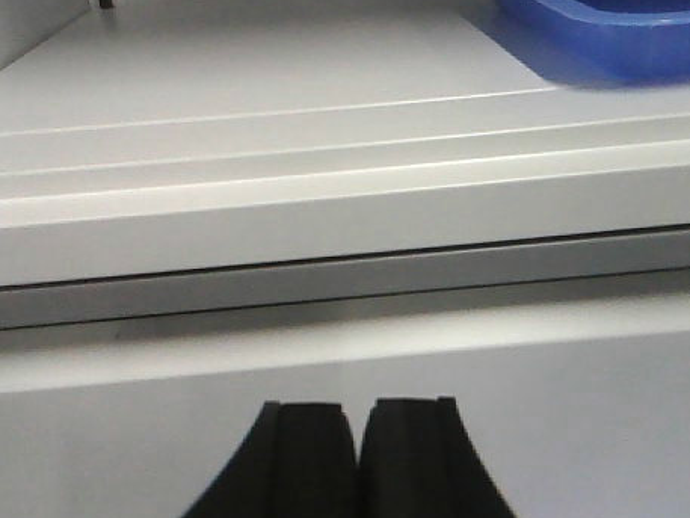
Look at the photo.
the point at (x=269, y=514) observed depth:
87 millimeters
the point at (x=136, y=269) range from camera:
281 millimeters
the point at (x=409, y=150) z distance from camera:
289 millimeters
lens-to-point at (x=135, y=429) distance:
314 millimeters
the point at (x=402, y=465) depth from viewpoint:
96 millimeters
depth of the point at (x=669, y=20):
301 millimeters
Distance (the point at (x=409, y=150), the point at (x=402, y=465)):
205 millimeters
